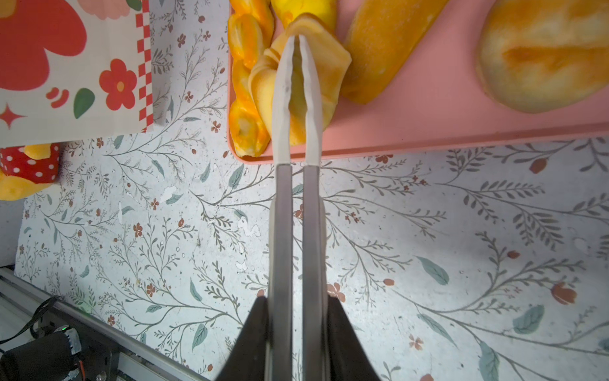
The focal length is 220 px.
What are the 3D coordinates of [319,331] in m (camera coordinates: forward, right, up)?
(0.070, 0.005, -0.041)

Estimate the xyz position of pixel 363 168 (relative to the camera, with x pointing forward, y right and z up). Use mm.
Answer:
(199, 53, 19)

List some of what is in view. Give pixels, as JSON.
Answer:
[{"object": "ring bun", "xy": [326, 70]}]

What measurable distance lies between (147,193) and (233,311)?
0.19 meters

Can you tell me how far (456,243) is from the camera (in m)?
0.17

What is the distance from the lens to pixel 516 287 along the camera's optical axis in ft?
0.52

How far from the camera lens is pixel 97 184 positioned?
13.40 inches

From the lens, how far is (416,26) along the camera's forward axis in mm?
148

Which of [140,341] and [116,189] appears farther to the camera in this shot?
[116,189]

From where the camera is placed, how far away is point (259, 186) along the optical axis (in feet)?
0.78

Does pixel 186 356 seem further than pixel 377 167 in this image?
Yes

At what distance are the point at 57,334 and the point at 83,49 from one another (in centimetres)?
36.4

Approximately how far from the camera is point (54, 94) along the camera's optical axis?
0.581 feet

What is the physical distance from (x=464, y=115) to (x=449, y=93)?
0.066 feet

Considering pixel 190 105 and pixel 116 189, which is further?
pixel 116 189

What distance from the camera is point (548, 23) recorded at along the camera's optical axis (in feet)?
0.40

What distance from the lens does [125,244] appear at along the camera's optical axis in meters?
0.31

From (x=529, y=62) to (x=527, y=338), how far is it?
0.550 ft
